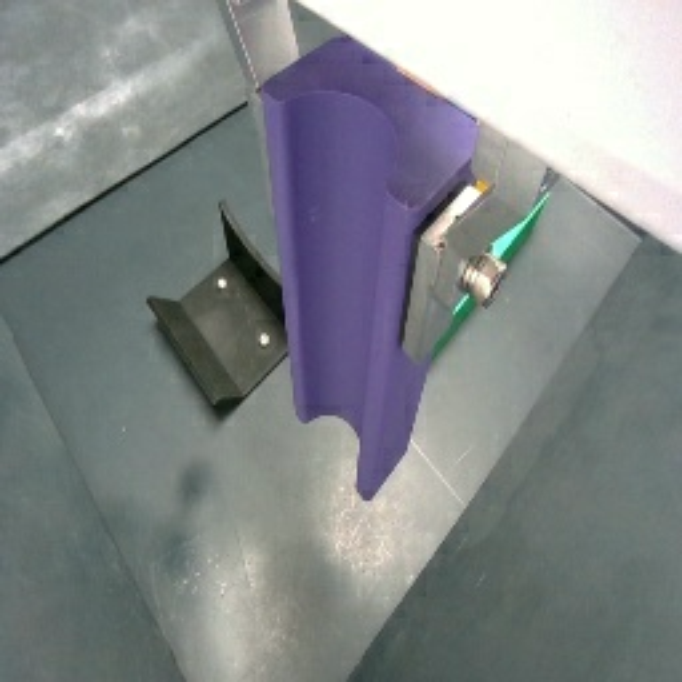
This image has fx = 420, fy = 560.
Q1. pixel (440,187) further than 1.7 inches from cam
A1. Yes

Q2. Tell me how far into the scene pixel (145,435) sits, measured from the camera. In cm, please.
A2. Pixel (145,435) sits about 40.3 centimetres away.

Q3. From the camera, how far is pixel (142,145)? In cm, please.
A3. The camera is 53.7 centimetres from pixel (142,145).

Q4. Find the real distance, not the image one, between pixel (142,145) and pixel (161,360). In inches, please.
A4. approx 9.5 inches

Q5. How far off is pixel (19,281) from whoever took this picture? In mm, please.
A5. The depth is 469 millimetres.

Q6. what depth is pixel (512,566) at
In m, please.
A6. Maybe 0.314 metres.

